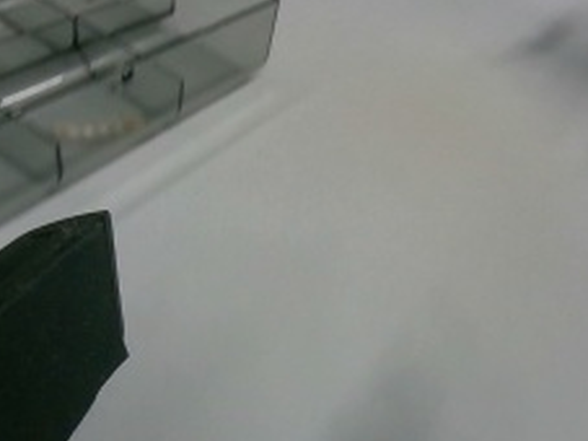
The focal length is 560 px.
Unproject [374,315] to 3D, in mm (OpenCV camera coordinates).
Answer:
(29, 34, 201)

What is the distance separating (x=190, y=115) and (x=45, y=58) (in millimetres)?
66

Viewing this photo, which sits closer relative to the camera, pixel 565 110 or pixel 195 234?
pixel 195 234

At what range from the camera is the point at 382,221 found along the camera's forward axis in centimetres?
23.4

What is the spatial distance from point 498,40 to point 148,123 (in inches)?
10.35

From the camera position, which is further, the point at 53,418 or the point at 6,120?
the point at 6,120

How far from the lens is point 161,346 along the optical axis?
0.178m

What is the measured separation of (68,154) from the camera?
20.2cm

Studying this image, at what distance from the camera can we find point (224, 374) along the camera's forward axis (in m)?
0.175

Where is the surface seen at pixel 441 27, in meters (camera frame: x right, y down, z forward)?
(0.101, -0.132, 0.374)

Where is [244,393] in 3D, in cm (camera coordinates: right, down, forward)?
(-1.4, 5.2, 17.2)

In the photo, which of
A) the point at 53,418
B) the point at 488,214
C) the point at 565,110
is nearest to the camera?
the point at 53,418

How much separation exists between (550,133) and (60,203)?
254mm

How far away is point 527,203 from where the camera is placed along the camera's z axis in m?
0.261

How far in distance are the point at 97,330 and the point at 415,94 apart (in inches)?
10.15

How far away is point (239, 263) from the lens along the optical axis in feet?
0.673

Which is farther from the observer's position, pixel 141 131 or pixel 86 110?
pixel 141 131

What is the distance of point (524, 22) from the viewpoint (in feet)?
1.348

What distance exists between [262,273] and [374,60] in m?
0.174

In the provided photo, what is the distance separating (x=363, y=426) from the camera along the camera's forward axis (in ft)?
0.561

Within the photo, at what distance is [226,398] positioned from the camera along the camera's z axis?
0.559 ft

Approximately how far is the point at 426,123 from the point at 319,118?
0.192 ft

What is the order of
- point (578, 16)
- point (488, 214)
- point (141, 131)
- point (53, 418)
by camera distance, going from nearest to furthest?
point (53, 418) < point (141, 131) < point (488, 214) < point (578, 16)
